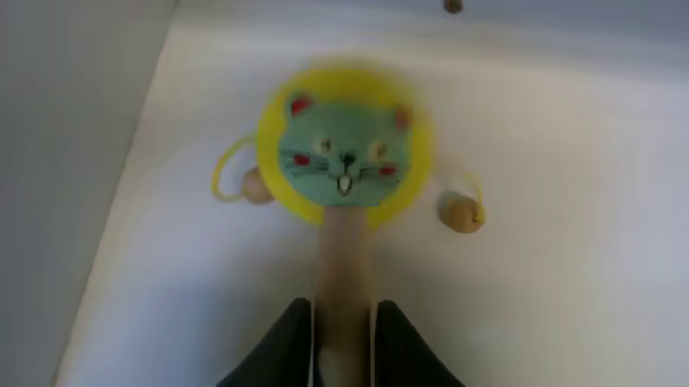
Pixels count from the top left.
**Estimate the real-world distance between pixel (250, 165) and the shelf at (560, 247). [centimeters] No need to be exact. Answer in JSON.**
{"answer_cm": 10}

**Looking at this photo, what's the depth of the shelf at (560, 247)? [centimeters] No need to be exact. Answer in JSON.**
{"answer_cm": 11}

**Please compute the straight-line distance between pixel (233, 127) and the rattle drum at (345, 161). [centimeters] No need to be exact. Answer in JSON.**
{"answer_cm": 4}

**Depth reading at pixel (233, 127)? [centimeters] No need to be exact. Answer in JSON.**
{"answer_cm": 12}

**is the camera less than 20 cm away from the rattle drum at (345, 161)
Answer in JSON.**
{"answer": true}

